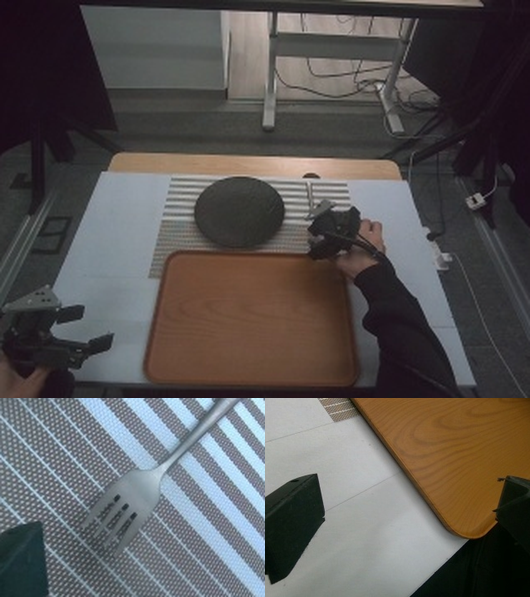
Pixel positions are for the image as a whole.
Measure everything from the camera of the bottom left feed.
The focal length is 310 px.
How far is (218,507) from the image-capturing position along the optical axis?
0.576ft

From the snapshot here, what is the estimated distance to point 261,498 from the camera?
7.55 inches

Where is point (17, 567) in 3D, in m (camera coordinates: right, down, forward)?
(-0.028, 0.017, 0.075)

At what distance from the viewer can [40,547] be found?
90mm

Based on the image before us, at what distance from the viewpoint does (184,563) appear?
155 millimetres

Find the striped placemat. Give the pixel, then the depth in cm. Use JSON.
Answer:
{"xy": [12, 441], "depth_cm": 13.7}

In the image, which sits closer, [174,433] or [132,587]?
[132,587]

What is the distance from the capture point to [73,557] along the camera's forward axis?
133 millimetres

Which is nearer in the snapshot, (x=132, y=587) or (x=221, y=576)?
(x=132, y=587)

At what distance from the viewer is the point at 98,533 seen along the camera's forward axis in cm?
14.1

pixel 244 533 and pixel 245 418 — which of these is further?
pixel 245 418

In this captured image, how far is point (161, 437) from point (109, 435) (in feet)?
0.101

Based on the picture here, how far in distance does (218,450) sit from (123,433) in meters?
0.061

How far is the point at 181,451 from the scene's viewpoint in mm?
171

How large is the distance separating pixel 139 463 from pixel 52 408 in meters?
0.049

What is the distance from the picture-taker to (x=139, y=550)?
0.147m

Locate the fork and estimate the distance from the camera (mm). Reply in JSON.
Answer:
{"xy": [159, 471], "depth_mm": 163}

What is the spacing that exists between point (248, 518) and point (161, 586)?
2.84 inches

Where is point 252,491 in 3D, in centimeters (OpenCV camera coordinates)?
(7.4, -0.3, 19.0)
